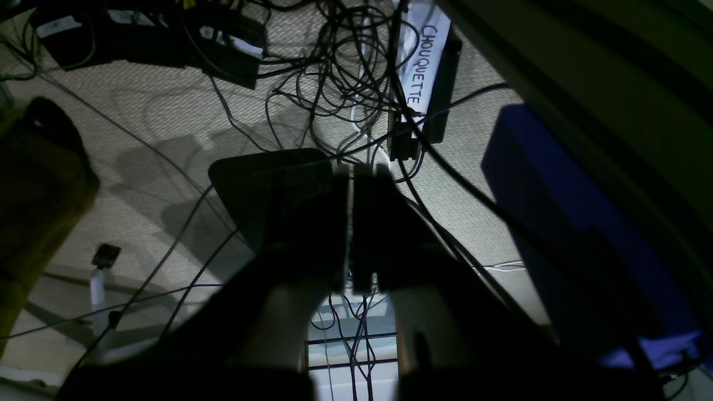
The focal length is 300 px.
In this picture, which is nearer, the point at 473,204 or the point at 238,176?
the point at 238,176

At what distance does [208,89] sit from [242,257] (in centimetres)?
51.8

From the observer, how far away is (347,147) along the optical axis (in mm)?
698

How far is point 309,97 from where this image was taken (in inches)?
24.52

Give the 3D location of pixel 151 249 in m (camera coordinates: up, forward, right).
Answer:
(-0.136, 0.892, -0.627)

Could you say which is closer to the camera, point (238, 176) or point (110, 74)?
point (110, 74)

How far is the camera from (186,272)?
3.189 feet

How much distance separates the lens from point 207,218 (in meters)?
0.813

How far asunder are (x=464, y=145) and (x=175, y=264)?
0.920 m

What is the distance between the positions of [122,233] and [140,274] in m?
0.208

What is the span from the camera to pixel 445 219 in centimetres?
91.3

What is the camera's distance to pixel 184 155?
2.226 feet

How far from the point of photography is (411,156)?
70.7cm

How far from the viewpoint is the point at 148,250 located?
896 mm

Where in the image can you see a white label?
(426, 61)

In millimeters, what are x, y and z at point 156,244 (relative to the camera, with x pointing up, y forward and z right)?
(-118, 878, -602)

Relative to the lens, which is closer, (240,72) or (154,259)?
(240,72)

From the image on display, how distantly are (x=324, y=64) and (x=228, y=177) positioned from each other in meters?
0.351

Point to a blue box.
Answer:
(557, 211)
